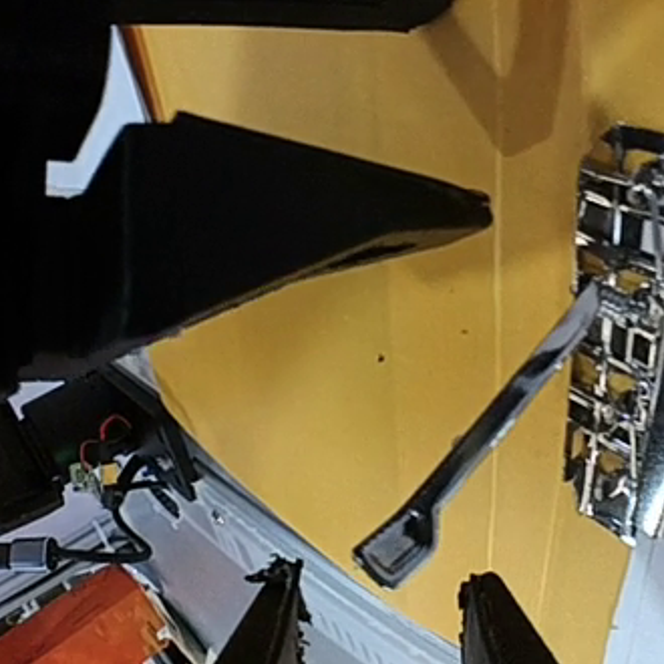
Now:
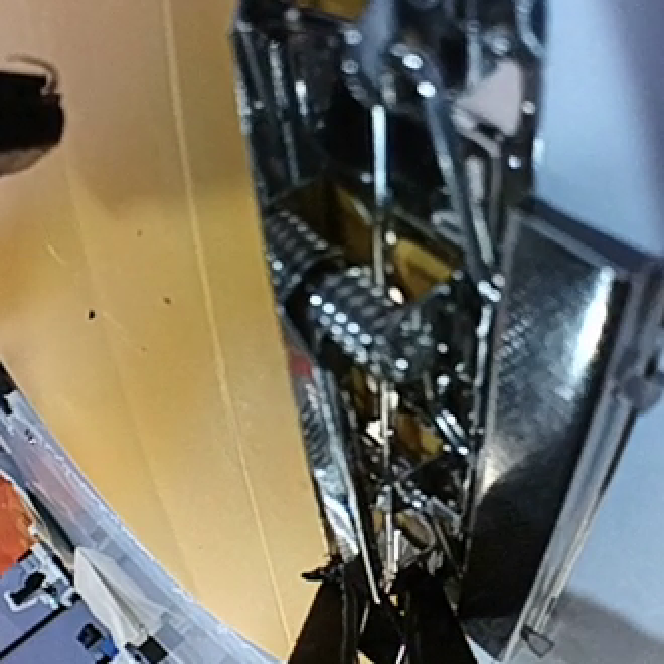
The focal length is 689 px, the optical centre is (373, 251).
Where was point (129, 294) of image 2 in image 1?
[424, 343]
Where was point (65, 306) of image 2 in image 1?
[342, 368]
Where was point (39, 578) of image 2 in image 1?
out of view
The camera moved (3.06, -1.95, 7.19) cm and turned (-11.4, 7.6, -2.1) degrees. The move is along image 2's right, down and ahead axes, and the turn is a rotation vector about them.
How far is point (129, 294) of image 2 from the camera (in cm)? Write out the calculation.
Match in image 1: (424, 343)
Lens distortion: too large to triangulate
Depth by eye ≈ 11.3 cm
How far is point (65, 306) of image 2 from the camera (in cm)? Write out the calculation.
Match in image 1: (342, 368)
Lens distortion: too large to triangulate
Depth by eye ≈ 14.6 cm
